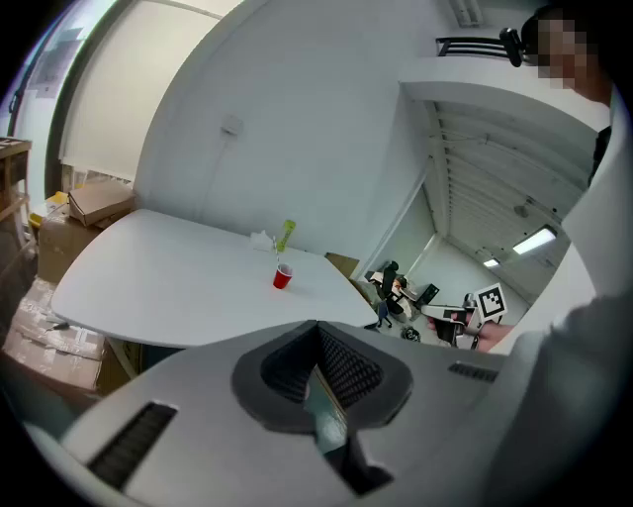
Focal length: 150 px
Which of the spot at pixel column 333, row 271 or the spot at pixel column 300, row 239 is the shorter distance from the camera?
The spot at pixel column 333, row 271
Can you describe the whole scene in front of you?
I'm looking past my gripper at a white table against a plain white wall, with a small red item and a bright yellow-green item on it. Cardboard boxes are stacked to the left of the table. On the right, a person is partly in view, along with a black-and-white square marker and a cluttered area of the room further back.
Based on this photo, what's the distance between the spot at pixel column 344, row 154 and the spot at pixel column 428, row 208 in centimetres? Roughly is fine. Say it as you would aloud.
Three hundred centimetres
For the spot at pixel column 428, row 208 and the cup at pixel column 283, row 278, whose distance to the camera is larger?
The spot at pixel column 428, row 208
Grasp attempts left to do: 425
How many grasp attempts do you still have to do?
425 grasp attempts
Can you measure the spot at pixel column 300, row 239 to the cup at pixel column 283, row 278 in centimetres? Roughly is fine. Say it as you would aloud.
Sixty-three centimetres
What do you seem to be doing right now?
Probably handling items on a table
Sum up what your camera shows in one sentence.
A wide, fisheye view past my gripper shows a white table with a few small items on it, cardboard boxes to the left and a person partly visible on the right.
